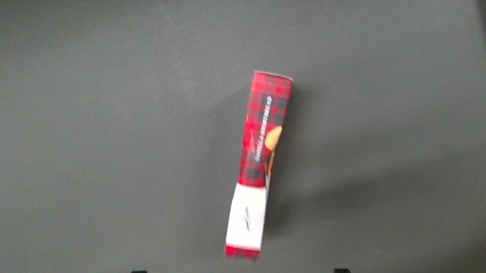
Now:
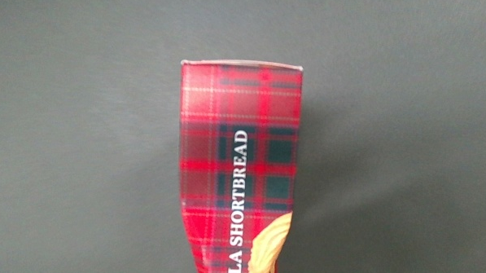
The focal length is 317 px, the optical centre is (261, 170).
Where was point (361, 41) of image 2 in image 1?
[320, 49]
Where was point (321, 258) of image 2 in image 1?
[289, 167]
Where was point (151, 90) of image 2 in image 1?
[204, 67]
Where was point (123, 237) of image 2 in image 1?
[182, 147]
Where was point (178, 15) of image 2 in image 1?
[222, 26]
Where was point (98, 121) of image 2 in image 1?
[173, 81]
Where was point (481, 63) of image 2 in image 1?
[383, 67]
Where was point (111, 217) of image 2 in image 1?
[176, 136]
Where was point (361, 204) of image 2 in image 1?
[313, 139]
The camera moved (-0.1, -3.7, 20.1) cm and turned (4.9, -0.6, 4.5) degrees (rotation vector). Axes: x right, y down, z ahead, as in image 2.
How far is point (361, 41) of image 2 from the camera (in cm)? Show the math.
Match in image 1: (320, 49)
Lens distortion: small
With the camera's turn undone = (320, 49) rotated by (-4.9, 0.6, -4.5) degrees = (313, 75)
Disparity in x = 313 - 361 = -48 px
Pixels from centre = 313 - 261 = 52 px
Depth = (focal length * move right - pixels from centre * move ahead) / disparity = (317 * (-0.1) - 52 * 20.1) / (-48) = (-31.7 - 1045.2) / (-48) = -1076.9 / (-48) = 22.4 cm
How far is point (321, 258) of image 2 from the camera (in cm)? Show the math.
Match in image 1: (289, 167)
Lens distortion: small
With the camera's turn undone = (289, 167) rotated by (-4.9, 0.6, -4.5) degrees = (293, 192)
Disparity in y = 192 - 258 = -66 px
Pixels from centre = 192 - 170 = 22 px
Depth = (focal length * move down - pixels from centre * move ahead) / disparity = (317 * (-3.7) - 22 * 20.1) / (-66) = (-1172.9 - 442.2) / (-66) = -1615.1 / (-66) = 24.5 cm
